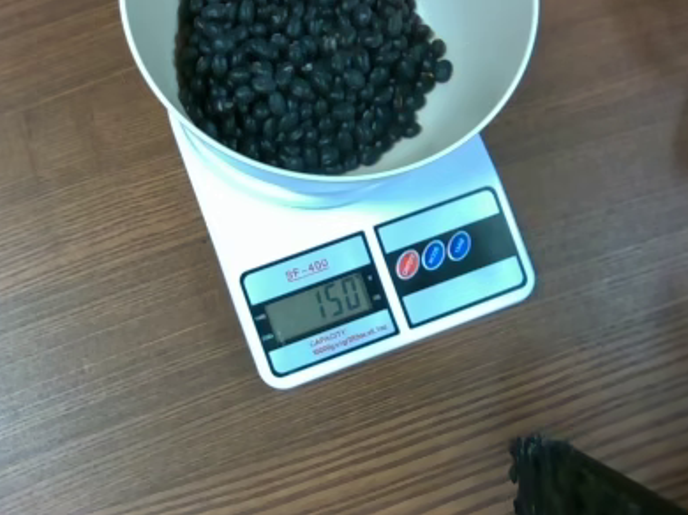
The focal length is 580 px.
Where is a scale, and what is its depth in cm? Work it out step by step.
Position in the image: (358, 276)
Edge pixels: (219, 258), (491, 161)
Size in pixels = √((491 - 219)² + (258 - 161)²) = 289 px
True size ≈ 15.1 cm
Distance from the camera = focal length × true size / size in pixels = 580 × 15.1 / 289 = 30.3 cm
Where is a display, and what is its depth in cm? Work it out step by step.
Position in the image: (300, 314)
Edge pixels: (272, 325), (366, 289)
Size in pixels = √((366 - 272)² + (325 - 289)²) = 101 px
True size ≈ 5.1 cm
Distance from the camera = focal length × true size / size in pixels = 580 × 5.1 / 101 = 29.3 cm
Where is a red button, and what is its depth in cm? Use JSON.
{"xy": [410, 260], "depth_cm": 29.3}
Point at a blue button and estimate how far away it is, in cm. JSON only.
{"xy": [461, 242], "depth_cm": 29.5}
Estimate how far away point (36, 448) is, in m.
0.291
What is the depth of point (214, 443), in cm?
29.4
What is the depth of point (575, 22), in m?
0.342
